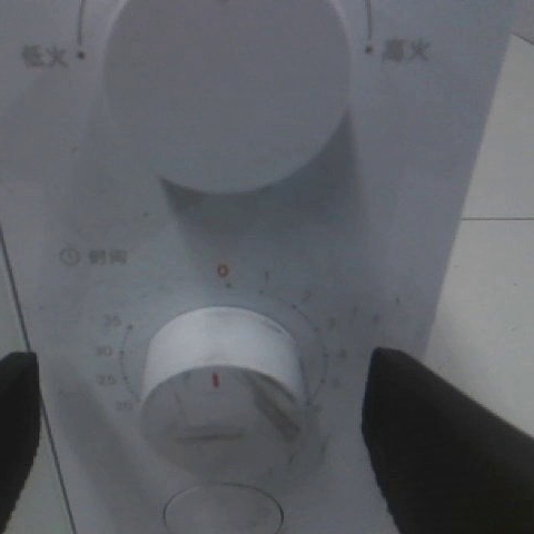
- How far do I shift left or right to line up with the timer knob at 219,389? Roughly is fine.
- Right by 3 mm
